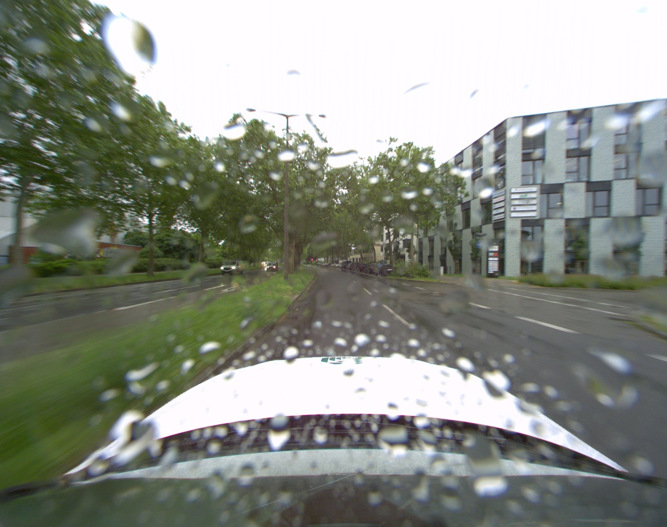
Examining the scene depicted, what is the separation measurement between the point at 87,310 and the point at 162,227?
25.4 meters

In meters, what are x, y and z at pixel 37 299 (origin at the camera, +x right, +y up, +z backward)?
(-12.95, -1.59, -10.74)

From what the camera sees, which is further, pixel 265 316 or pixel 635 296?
pixel 635 296

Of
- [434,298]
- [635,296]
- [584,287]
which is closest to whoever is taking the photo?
[434,298]

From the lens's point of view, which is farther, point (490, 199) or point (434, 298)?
point (490, 199)

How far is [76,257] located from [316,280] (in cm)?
3069

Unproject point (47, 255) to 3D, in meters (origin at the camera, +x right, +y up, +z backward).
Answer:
(-29.36, 0.64, -25.18)

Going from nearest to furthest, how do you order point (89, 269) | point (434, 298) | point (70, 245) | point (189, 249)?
point (434, 298), point (89, 269), point (70, 245), point (189, 249)

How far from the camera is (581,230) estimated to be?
78.6 ft

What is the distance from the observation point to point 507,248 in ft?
91.7

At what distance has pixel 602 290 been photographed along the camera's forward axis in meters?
15.3

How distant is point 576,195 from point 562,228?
369 centimetres

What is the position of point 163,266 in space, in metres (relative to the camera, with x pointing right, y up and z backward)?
(-25.57, -0.72, -36.45)

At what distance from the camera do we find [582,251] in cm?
2362

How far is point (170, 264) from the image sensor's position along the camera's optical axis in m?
38.5

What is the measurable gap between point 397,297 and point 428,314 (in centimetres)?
381

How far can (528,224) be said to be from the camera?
27483mm

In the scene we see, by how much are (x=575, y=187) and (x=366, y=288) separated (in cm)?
2770

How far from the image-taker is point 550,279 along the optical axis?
17.1 meters

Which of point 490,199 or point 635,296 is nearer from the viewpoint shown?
point 635,296

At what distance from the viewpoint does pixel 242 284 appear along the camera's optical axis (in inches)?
681

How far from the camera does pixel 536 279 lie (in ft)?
58.8

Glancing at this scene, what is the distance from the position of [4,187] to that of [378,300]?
2345 centimetres
